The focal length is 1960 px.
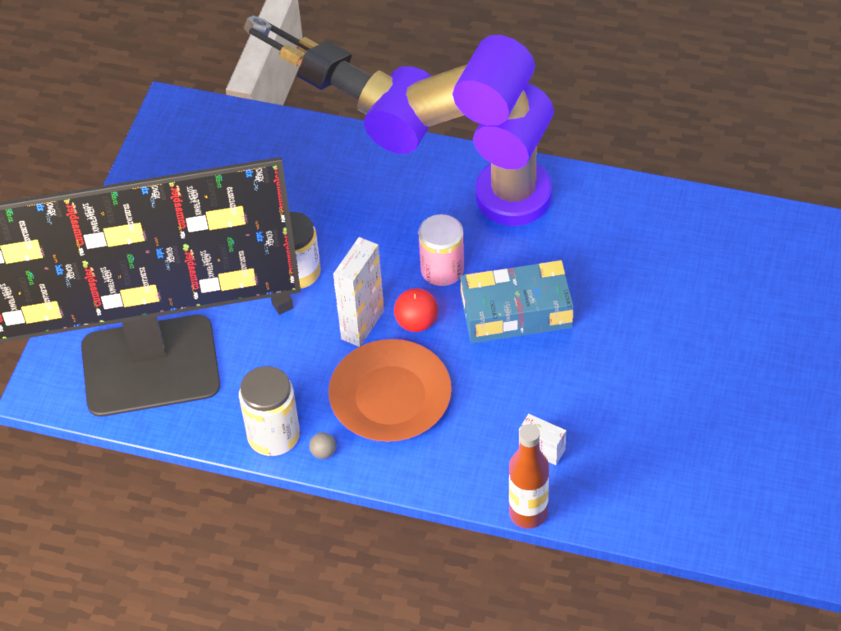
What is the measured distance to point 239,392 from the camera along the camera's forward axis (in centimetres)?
306.8

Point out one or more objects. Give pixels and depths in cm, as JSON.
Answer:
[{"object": "box", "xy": [517, 301], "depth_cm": 322.2}]

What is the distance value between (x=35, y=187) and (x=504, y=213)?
1.67m

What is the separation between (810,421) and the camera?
3.14m

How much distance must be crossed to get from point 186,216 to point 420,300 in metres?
0.46

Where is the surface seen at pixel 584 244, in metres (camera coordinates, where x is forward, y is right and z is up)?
(3.370, 0.282, 0.122)

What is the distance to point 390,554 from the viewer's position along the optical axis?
4.04m

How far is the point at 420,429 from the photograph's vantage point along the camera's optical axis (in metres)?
3.14

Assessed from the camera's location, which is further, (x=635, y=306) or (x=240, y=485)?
(x=240, y=485)

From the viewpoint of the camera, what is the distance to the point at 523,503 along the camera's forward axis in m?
2.99

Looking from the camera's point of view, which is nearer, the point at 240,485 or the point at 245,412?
the point at 245,412

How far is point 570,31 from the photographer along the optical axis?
489.4cm

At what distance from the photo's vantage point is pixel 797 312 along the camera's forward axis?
10.724 ft

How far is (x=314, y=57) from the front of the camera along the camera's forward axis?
3301 mm

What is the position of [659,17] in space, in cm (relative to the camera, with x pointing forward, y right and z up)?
(491.1, 60.0, 74.6)

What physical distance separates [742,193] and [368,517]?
114.3 centimetres

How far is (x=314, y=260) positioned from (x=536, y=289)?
0.38 m

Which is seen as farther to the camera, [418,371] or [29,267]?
[418,371]
